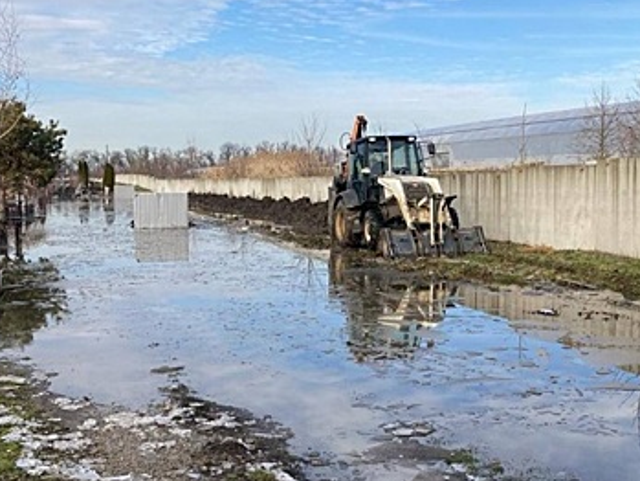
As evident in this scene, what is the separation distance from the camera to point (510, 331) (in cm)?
1268

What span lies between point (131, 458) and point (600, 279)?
13.0 metres

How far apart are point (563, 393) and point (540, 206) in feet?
51.9

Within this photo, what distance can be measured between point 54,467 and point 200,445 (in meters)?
1.18

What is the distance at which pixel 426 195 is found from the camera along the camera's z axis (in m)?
22.5

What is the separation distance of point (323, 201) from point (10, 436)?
3527 cm

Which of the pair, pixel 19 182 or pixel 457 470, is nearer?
pixel 457 470

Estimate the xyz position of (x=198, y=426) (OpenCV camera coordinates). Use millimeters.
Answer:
(-1029, 1582, 7729)

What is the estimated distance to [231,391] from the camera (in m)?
9.05

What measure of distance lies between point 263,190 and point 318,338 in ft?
137

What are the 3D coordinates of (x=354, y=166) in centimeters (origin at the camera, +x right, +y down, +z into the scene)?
(93, -199, 2473)

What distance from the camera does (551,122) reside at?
135 feet

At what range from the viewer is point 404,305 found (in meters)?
15.0

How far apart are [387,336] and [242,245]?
1645 cm

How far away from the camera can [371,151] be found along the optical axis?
24.3 m

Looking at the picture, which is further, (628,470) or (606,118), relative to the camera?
(606,118)

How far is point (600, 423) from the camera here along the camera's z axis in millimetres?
7997

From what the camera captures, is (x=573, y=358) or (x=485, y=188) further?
(x=485, y=188)

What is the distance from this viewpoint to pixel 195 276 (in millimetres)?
19290

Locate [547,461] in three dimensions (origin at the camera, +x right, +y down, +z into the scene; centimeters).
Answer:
(168, 164, 690)

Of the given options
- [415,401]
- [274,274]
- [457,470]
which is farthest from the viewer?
[274,274]

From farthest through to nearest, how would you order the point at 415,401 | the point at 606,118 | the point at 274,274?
the point at 606,118, the point at 274,274, the point at 415,401

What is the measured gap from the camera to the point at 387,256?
2221 cm
